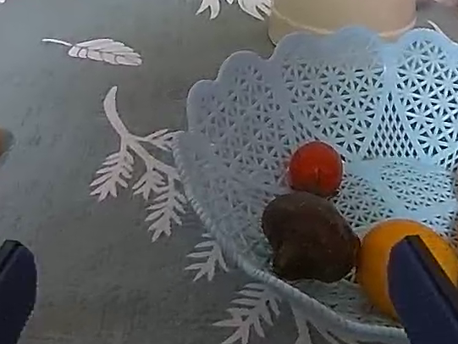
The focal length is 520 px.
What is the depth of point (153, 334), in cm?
18.5
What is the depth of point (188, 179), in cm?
18.7
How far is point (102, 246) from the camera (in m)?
0.229
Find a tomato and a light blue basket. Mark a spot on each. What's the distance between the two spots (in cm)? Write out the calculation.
Tomato: at (315, 169), depth ≈ 24.4 cm
Light blue basket: at (412, 87), depth ≈ 29.3 cm
Offset in the image plane ≈ 8.1 cm
Depth offset = 29.3 - 24.4 = 4.9 cm
Total distance = sqrt(offset in the image plane^2 + depth offset^2) = sqrt(8.1^2 + 4.9^2) = 9.5 cm
